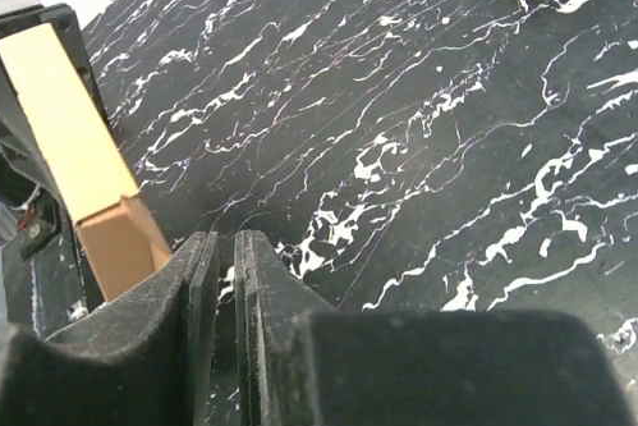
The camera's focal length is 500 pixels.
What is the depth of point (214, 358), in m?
0.409
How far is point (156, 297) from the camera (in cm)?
9.1
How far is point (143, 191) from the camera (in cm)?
55.5
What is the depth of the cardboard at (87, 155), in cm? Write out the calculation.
Physical size: about 3.1 cm
Opposite edges: (52, 171), (114, 144)
Size in pixels = sqrt((114 - 52)^2 + (171 - 144)^2) = 68 px
Depth = focal length * physical size / size in pixels = 500 * 3.1 / 68 = 22.8 cm
